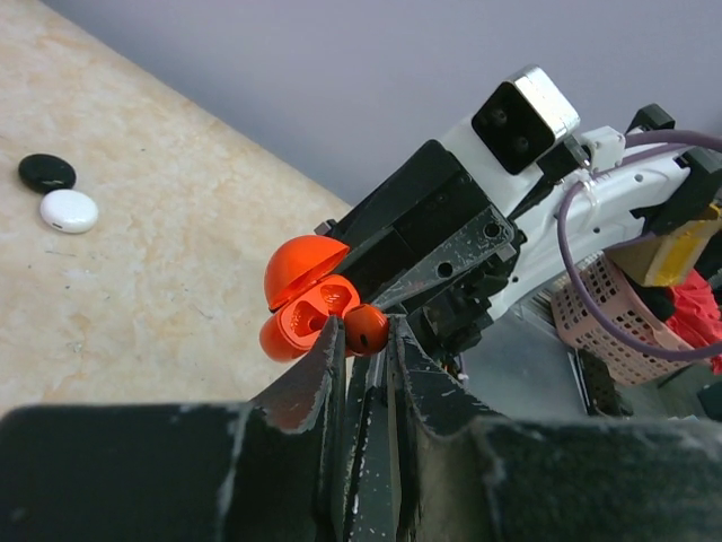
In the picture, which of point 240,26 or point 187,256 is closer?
point 187,256

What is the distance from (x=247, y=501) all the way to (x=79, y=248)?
481mm

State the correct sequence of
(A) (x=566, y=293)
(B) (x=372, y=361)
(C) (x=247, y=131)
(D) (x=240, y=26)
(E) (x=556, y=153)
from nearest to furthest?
1. (E) (x=556, y=153)
2. (B) (x=372, y=361)
3. (D) (x=240, y=26)
4. (C) (x=247, y=131)
5. (A) (x=566, y=293)

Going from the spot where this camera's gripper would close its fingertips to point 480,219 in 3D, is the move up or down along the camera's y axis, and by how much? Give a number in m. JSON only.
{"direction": "up", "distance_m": 0.046}

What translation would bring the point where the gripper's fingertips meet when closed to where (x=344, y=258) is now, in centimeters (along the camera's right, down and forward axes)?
(-1.2, -2.6, 6.2)

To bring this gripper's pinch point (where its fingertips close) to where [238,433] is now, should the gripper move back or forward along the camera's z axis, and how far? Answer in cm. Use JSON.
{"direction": "back", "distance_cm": 11.3}

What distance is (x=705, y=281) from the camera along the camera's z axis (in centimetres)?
87.6

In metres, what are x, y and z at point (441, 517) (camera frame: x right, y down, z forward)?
(0.009, 0.030, 0.054)

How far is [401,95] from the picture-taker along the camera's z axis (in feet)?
2.284

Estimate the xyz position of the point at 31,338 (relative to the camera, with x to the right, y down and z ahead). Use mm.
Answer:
(-278, 55, 360)

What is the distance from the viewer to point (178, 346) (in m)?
0.431

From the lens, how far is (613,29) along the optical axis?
60.6 centimetres

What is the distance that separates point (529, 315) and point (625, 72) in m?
0.465

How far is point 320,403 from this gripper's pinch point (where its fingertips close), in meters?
0.070

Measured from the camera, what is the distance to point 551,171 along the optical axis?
0.231 metres

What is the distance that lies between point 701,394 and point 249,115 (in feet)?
13.031

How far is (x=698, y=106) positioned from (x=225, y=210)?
70.7 centimetres

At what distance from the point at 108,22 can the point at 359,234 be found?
724mm

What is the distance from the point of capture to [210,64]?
706mm

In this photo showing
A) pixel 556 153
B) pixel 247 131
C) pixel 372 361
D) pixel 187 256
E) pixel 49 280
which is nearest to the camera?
pixel 556 153

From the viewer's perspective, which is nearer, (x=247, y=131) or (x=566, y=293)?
(x=247, y=131)

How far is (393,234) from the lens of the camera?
252mm

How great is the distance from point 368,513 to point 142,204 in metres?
0.420

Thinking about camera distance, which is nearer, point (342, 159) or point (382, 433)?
point (382, 433)

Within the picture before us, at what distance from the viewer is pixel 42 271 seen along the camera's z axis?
0.399 metres

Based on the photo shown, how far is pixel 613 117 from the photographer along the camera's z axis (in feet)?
2.225

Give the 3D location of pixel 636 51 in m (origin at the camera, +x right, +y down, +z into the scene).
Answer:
(0.383, -0.312, 0.618)
